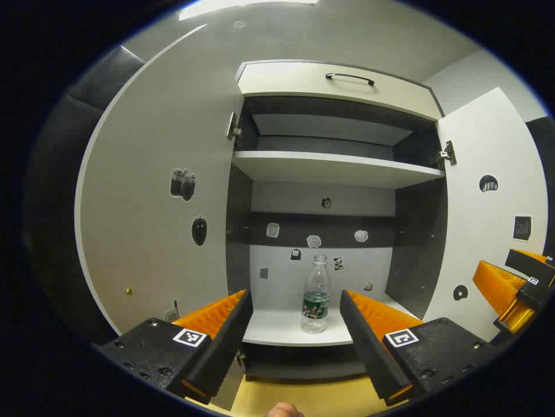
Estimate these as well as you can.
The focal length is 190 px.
estimated 3D distance, the open cabinet at (x=333, y=168) to the spot at pixel (x=348, y=150) = 24.8 cm
camera range to the spot at pixel (x=277, y=177) = 50.9 cm
the open cabinet at (x=333, y=168) camera range = 37.8 cm
the spot at pixel (x=271, y=252) distance from the spot at pixel (x=383, y=300) = 42.1 cm
the spot at pixel (x=383, y=300) depth from viewpoint = 46.6 cm
real distance the spot at pixel (x=303, y=135) to the spot at pixel (x=315, y=141) = 5.1 cm
